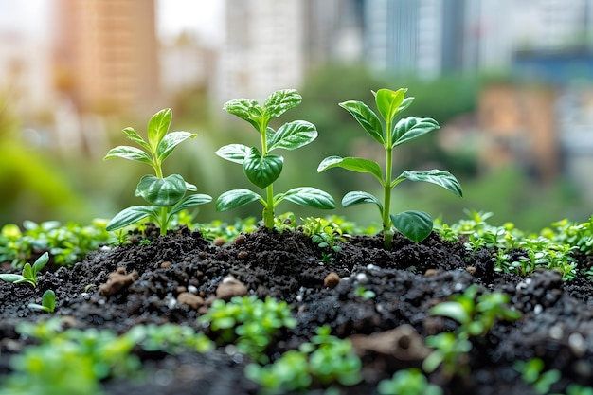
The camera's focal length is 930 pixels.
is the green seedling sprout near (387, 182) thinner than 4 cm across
no

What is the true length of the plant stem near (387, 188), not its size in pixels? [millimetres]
94 mm

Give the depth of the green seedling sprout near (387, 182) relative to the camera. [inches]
26.6 in

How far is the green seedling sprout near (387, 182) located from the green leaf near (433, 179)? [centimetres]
3.5 cm

